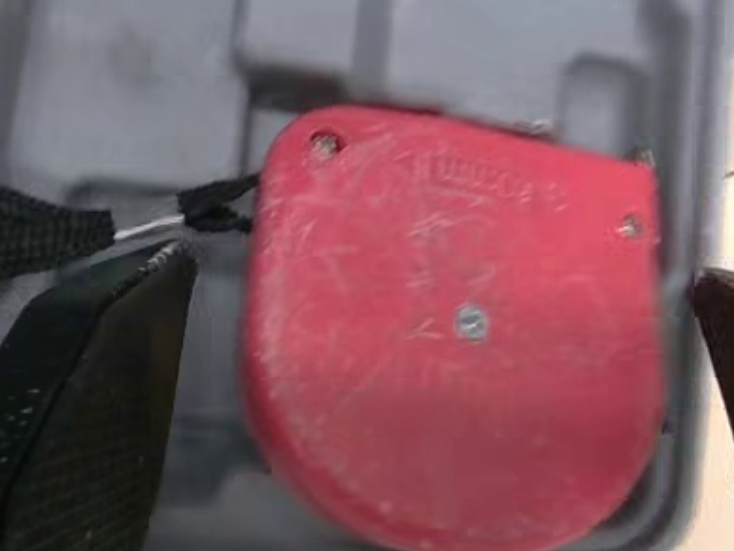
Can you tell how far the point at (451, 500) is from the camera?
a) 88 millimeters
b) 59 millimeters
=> a)
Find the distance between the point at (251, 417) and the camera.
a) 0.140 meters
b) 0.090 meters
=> b)
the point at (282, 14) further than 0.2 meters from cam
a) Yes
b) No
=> b)
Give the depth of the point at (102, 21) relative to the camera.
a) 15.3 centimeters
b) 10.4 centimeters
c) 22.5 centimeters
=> b)
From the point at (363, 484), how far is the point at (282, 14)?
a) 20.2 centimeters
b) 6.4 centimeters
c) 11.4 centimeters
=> b)
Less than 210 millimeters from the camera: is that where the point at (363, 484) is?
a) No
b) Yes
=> b)
